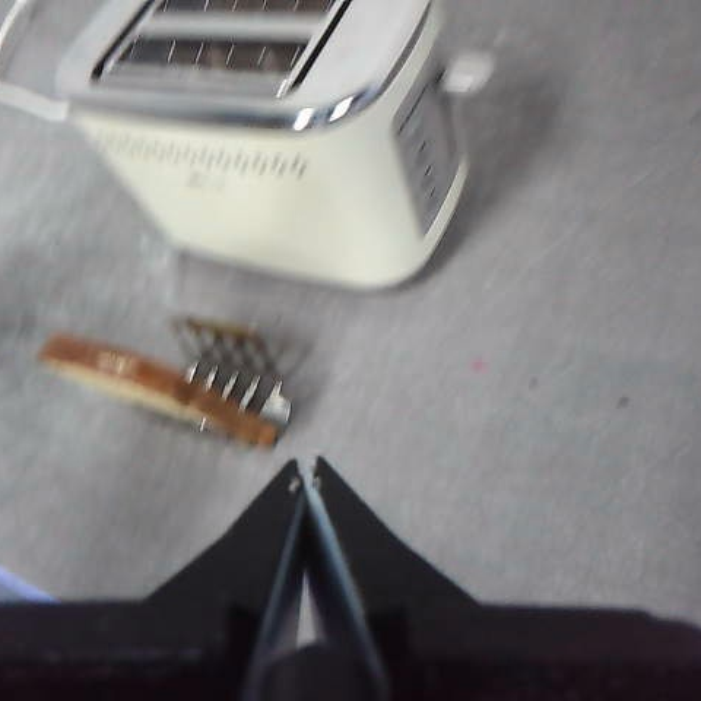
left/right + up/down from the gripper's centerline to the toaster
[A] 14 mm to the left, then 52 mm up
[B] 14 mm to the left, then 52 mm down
A
